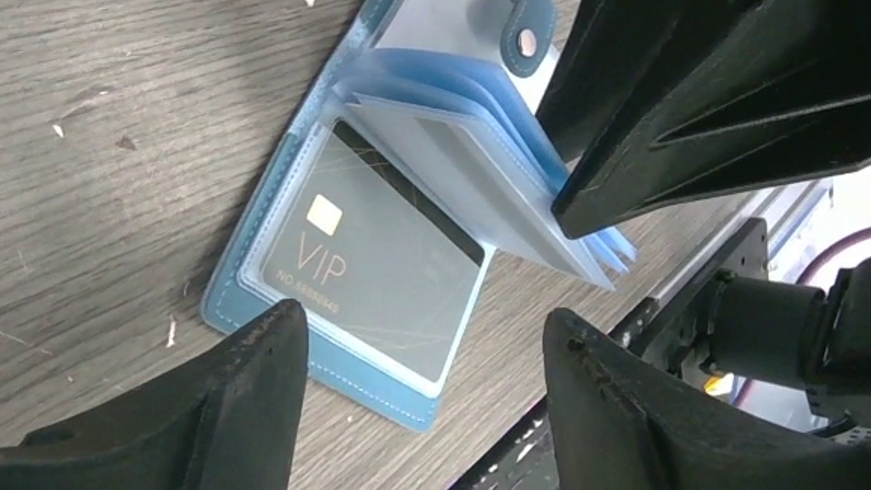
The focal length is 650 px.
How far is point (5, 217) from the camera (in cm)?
14.0
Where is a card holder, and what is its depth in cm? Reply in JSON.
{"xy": [378, 220], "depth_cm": 20.5}
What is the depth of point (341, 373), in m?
0.202
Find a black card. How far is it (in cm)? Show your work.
Location: (369, 258)
Edges: (341, 329), (421, 193)
Span in pixels = √((421 − 341)² + (329 − 193)²) = 158 px
Physical span ≈ 5.3 cm
Distance = focal length × physical span ÷ span in pixels = 650 × 5.3 ÷ 158 = 21.8 cm
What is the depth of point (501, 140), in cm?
16.5
